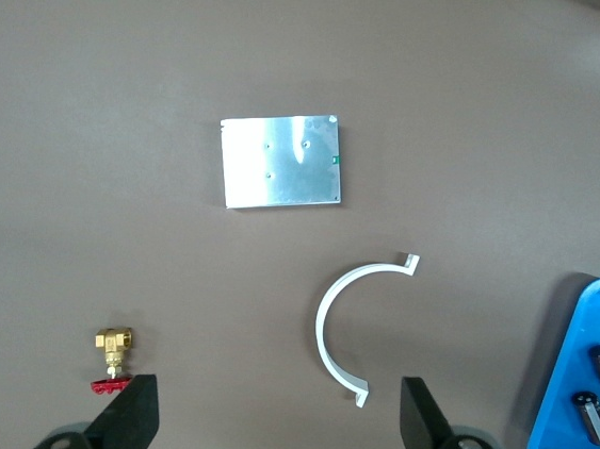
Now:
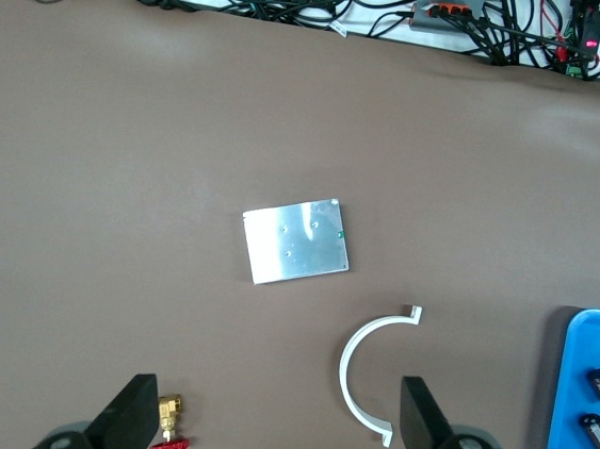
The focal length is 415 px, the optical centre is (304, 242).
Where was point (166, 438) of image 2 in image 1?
[111, 375]
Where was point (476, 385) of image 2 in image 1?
[468, 350]
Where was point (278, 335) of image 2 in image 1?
[250, 272]
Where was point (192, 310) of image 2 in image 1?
[152, 232]
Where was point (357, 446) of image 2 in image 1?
[327, 403]
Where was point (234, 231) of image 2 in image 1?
[209, 144]
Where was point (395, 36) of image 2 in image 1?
out of view
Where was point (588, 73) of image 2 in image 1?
out of view
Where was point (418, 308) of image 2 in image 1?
[415, 257]
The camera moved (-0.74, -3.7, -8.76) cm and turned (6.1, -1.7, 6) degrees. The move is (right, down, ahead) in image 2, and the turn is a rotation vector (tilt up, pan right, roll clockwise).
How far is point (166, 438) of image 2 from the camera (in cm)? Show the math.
In image 1: (111, 375)
Lens distortion: small
Without the rotation = (111, 375) rotated by (-6.1, 1.7, -6) degrees = (135, 443)
Shift in x = 135 - 166 = -31 px
Pixels from centre = 135 - 304 = -169 px
Depth = (focal length · move right - pixels from centre · move ahead) / shift = (415 · (-0.74) - (-169) · (-8.76)) / (-31) = (-307.1 - 1480.44) / (-31) = -1787.54 / (-31) = 57.7 cm
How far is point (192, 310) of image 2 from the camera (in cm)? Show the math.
In image 1: (152, 232)
Lens distortion: small
Without the rotation = (152, 232) rotated by (-6.1, 1.7, -6) degrees = (167, 291)
Shift in x = 167 - 192 = -25 px
Pixels from centre = 167 - 304 = -137 px
Depth = (focal length · move right - pixels from centre · move ahead) / shift = (415 · (-0.74) - (-137) · (-8.76)) / (-25) = (-307.1 - 1200.12) / (-25) = -1507.22 / (-25) = 60.3 cm
